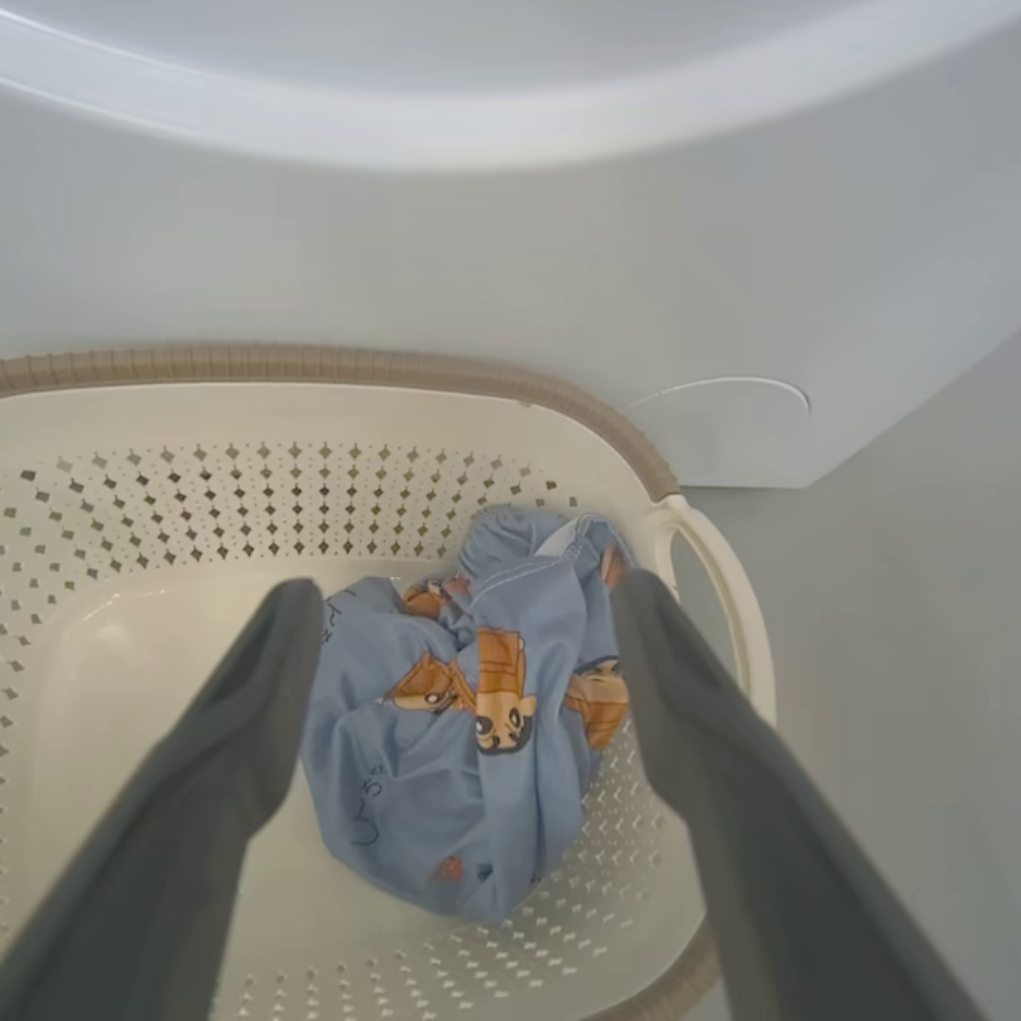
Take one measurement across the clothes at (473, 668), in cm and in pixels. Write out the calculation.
Actual span ≈ 16.5 cm
Endpoints: (435, 912), (500, 505)
Span in the image = √((500 − 435)² + (912 − 505)²) = 412 px
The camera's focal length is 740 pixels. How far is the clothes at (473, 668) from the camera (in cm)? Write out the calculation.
Depth = focal length × actual span / span in the image = 740 × 16.5 / 412 = 29.6 cm
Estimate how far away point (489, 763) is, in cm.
26.0
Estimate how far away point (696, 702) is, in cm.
7.8
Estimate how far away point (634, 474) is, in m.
0.28
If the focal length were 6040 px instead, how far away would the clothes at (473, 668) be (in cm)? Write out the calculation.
Depth = focal length × actual span / span in the image = 6040 × 16.5 / 412 = 241.9 cm
